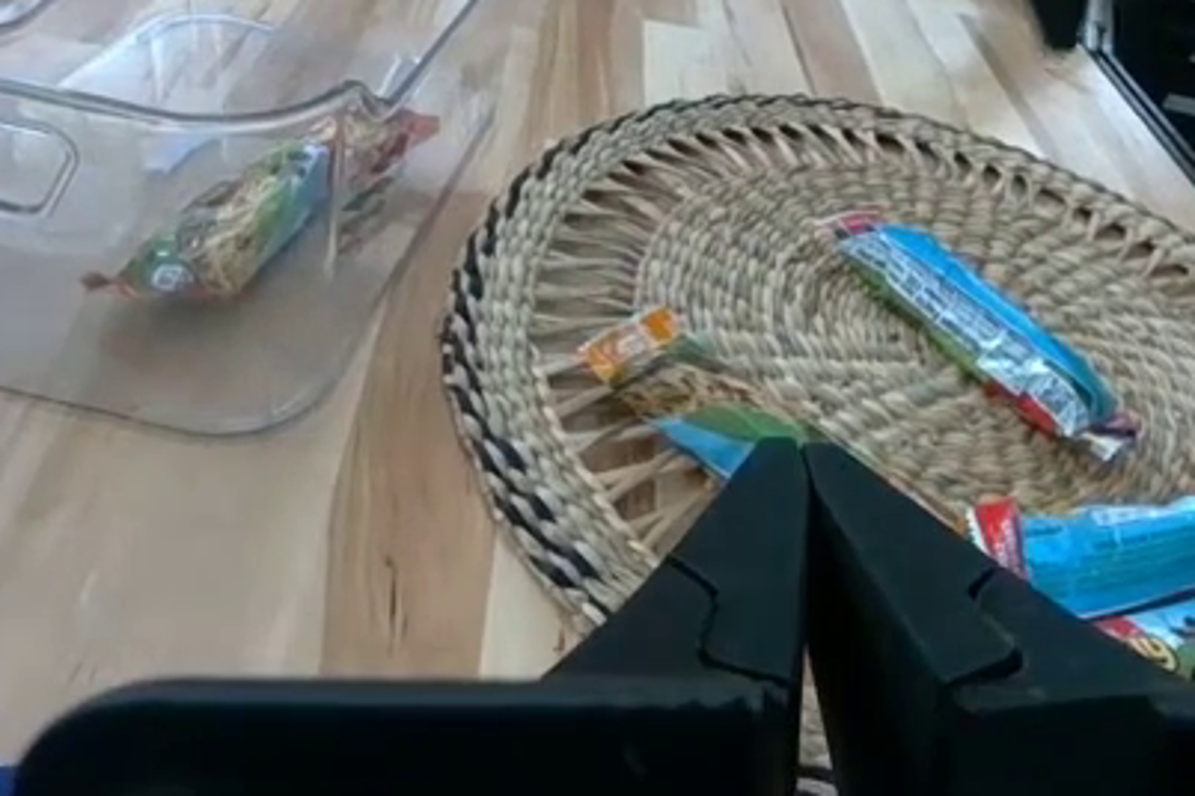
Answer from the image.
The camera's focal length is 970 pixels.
To spot the gold-green bar near (242, 224) near the end of an edge-to-edge sweep of the photo, should the sweep begin at the left or right edge? -> Right
Drawing a vertical divider line midway between the long blue bar near (976, 319) and the gold-green bar near (242, 224), which side of it is the gold-green bar near (242, 224) on, left or right? -> Left
